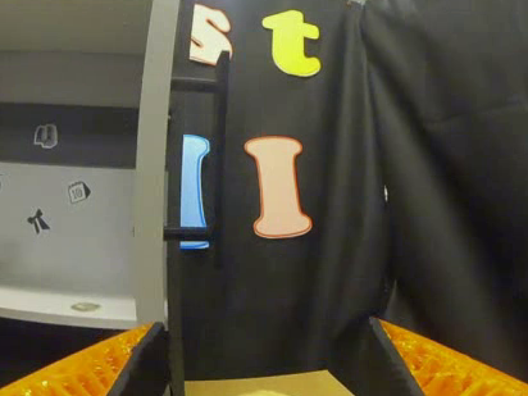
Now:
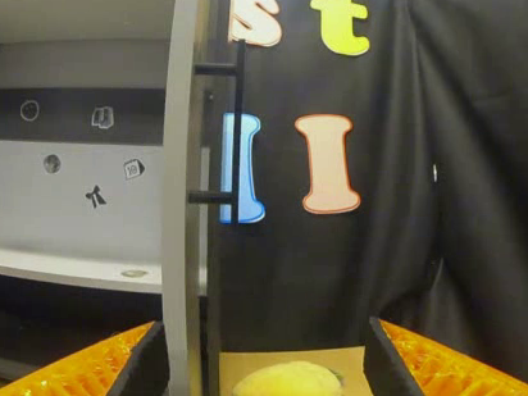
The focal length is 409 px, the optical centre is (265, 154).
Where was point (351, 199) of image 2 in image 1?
[303, 222]
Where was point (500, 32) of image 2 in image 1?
[456, 54]
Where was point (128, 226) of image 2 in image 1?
[75, 254]
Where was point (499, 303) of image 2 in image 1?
[459, 323]
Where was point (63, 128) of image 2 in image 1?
[4, 147]
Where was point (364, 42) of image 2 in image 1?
[315, 63]
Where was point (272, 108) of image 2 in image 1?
[221, 130]
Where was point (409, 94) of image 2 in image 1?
[360, 116]
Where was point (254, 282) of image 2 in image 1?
[208, 309]
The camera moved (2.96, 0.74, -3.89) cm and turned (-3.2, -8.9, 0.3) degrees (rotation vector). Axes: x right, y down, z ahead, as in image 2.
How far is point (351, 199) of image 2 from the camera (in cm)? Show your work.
Match in image 1: (303, 222)
Lens distortion: too large to triangulate
Estimated depth ≈ 112.4 cm
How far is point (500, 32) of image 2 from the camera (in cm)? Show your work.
Match in image 1: (456, 54)
Lens distortion: too large to triangulate
Estimated depth ≈ 88.0 cm
